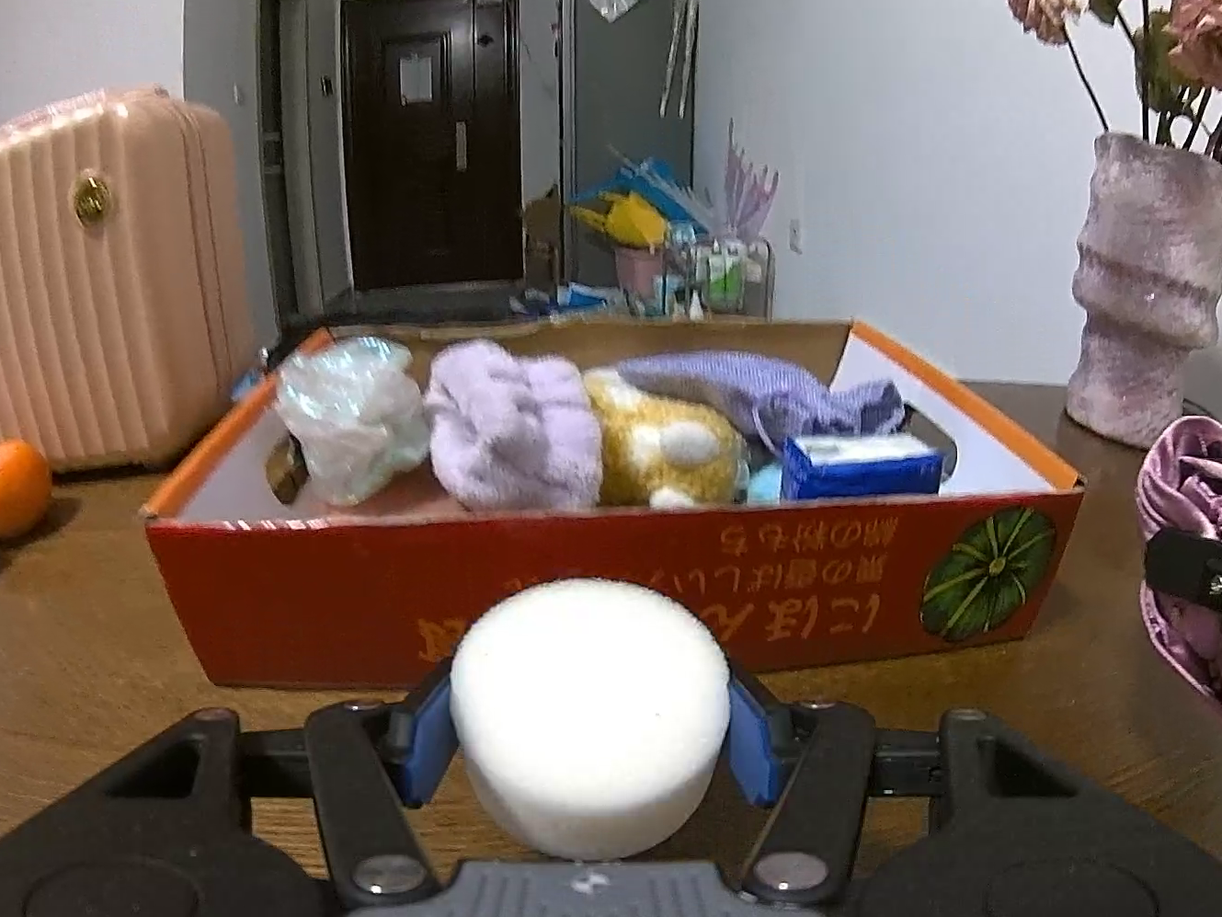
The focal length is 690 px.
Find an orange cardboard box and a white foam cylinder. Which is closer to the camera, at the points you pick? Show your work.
Orange cardboard box: pixel (282, 594), depth ≈ 20.0 cm
White foam cylinder: pixel (588, 689), depth ≈ 11.9 cm
Comparison: 11.9 < 20.0
Closer to the camera: white foam cylinder
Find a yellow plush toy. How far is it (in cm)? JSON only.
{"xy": [670, 452], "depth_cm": 29.3}
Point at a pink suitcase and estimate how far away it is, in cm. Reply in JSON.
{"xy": [52, 287], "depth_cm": 30.2}
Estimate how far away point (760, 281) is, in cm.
188.4
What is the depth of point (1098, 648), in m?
0.232
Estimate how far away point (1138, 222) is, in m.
0.354
